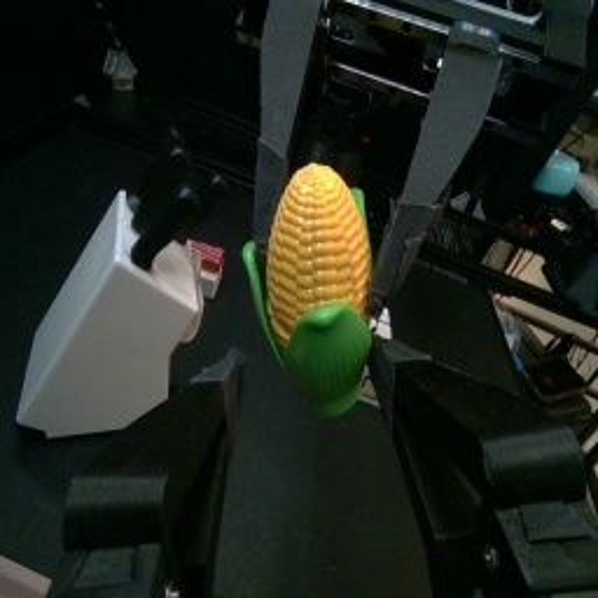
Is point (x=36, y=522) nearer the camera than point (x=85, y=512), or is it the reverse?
point (x=85, y=512)
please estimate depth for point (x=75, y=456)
about 27.5 cm
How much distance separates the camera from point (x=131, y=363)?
about 26.2 cm
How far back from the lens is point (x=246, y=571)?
about 26.2 cm
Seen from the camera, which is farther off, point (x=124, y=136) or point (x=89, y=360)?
point (x=124, y=136)
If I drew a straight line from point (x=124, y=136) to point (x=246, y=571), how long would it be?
about 51.1 cm
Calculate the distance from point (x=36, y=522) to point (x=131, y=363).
about 9.9 cm
